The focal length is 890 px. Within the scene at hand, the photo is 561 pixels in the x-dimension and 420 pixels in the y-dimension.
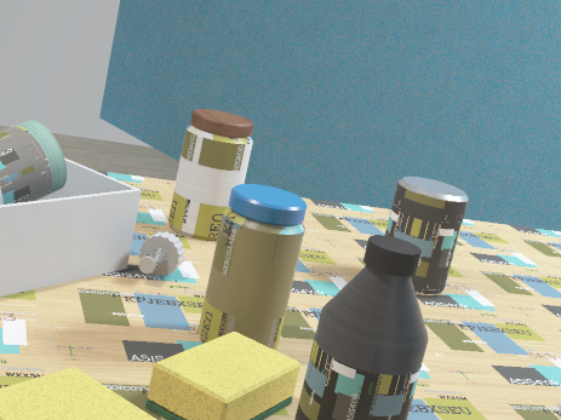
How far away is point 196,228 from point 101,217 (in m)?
0.182

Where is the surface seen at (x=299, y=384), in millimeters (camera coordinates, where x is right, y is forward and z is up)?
(14, 665, -129)

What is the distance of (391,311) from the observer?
0.483 metres

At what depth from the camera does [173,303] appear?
76.2 cm

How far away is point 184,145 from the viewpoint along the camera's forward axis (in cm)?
93.3

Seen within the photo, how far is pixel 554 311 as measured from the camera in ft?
3.186

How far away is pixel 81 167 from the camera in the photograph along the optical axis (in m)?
0.829

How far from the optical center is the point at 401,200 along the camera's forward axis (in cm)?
90.9

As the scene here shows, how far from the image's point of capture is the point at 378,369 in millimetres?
481

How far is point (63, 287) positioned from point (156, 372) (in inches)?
7.90

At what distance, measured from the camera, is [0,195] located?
2.343 feet

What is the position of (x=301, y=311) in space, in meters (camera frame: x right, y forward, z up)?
(0.019, 0.807, -0.091)
